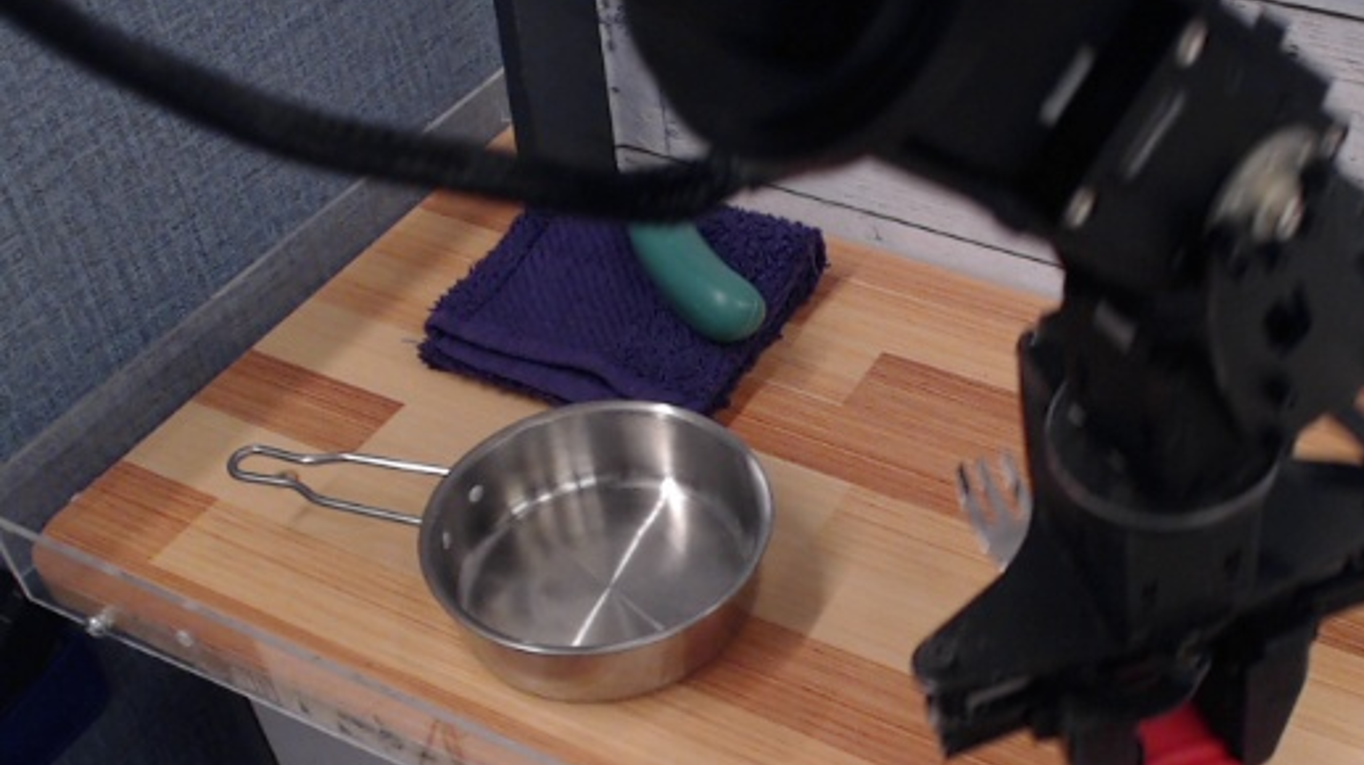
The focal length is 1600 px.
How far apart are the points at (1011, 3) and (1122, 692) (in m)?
0.187
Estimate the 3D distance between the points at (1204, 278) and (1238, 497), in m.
0.056
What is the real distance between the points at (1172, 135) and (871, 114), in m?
0.053
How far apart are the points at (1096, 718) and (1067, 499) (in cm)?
4.4
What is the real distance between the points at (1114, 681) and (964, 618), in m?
0.034
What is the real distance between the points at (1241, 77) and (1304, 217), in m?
0.025
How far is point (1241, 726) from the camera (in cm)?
34.6
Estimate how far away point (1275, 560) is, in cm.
30.6
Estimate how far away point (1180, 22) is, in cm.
18.4
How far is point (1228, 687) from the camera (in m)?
0.345
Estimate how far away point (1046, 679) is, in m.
0.314
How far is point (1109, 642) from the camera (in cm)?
30.1
